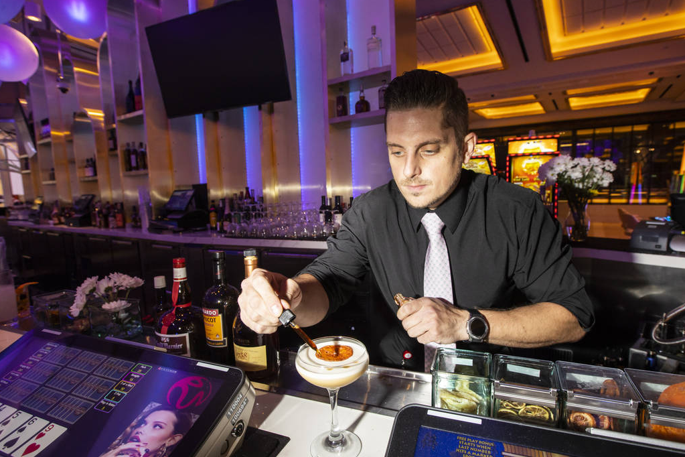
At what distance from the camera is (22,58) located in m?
3.75

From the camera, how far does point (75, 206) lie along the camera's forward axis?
6133 mm

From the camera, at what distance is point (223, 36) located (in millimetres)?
3426

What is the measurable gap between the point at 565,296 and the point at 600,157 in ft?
35.8

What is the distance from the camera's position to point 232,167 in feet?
14.3

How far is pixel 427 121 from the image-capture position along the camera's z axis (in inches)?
52.3

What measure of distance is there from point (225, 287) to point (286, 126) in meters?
3.02

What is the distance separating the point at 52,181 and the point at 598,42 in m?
9.94

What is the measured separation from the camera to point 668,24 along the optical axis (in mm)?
4916

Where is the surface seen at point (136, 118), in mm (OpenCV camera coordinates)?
(-2640, -1421, 4671)

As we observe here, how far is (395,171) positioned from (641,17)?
19.6 ft

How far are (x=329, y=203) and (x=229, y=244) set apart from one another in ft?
3.48

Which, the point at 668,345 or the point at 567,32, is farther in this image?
the point at 567,32

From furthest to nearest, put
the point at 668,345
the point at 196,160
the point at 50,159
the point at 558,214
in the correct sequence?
the point at 50,159 > the point at 196,160 > the point at 558,214 > the point at 668,345

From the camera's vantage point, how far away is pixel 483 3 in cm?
429

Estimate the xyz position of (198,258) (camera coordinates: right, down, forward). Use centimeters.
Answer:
(-144, 31, 361)

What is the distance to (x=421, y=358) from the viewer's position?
1726mm

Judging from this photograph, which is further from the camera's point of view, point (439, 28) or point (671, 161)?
point (671, 161)

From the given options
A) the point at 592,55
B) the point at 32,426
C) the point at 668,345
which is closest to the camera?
the point at 32,426

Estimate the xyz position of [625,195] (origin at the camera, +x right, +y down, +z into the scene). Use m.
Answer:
(8.19, -0.96, 9.75)

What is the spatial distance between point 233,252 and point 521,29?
16.3 ft

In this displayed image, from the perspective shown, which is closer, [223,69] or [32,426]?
[32,426]

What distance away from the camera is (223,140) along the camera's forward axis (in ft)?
14.0
